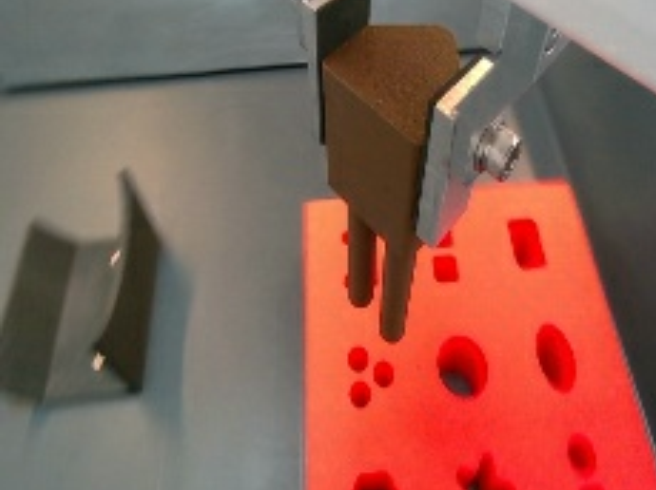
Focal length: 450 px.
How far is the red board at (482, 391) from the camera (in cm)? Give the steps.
Physical size ≈ 22.8 cm
Opposite edges: (306, 407), (630, 379)
Apparent size = √((630 − 306)² + (407 − 379)²) = 325 px
Distance = focal length × physical size / apparent size = 450 × 22.8 / 325 = 31.6 cm
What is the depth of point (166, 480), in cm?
33.8
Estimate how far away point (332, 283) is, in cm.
34.9
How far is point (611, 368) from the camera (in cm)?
31.5
